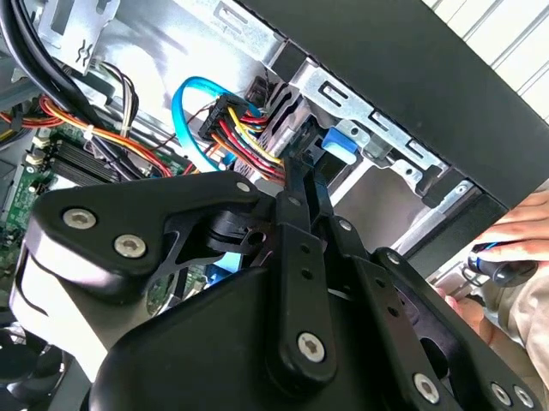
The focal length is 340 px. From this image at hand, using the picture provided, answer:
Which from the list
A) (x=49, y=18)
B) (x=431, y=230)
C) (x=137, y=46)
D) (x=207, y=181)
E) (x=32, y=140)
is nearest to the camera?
(x=207, y=181)

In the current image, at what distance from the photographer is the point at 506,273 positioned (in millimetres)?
360

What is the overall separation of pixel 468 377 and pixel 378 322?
0.027 metres

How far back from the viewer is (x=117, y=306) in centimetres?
7.1

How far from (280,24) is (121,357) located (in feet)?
0.361

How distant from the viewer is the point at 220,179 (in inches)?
4.24

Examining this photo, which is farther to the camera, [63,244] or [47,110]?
[47,110]

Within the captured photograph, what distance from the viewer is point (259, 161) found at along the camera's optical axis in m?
0.170

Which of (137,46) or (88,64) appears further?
(137,46)

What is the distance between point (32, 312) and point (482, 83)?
6.33 inches

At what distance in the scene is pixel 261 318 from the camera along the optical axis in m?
0.074

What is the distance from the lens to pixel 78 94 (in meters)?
0.203

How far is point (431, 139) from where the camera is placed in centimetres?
13.9

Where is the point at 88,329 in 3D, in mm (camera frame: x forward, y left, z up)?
(65, 36, -24)

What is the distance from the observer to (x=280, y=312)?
7.0 cm

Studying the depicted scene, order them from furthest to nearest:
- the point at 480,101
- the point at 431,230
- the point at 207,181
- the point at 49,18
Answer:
the point at 49,18 > the point at 431,230 > the point at 480,101 > the point at 207,181

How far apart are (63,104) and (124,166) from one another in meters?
0.061

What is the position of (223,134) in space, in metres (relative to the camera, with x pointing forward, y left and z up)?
(0.169, 0.025, 0.035)

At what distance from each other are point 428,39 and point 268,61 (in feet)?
0.188

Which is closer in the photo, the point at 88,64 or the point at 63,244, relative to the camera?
the point at 63,244

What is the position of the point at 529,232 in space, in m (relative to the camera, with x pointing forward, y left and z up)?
(0.332, -0.253, -0.029)

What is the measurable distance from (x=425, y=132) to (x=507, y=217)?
28.2 cm

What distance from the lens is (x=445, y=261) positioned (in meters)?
0.174
